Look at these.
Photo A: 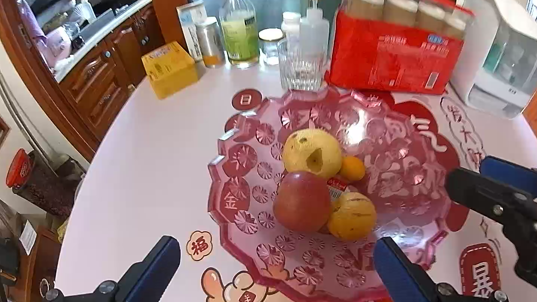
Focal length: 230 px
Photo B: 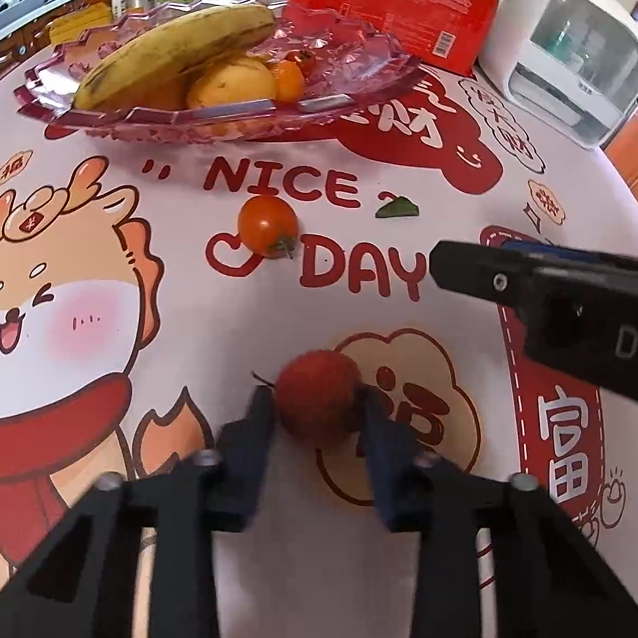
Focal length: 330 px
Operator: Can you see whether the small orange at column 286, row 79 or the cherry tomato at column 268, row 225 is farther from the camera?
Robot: The small orange.
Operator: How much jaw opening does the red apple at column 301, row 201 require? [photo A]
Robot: 0.060 m.
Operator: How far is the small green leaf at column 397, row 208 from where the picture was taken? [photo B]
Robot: 0.190 m.
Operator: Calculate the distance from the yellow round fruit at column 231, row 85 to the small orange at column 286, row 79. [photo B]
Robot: 0.055 m.
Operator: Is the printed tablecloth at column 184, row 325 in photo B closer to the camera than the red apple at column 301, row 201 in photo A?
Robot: Yes.
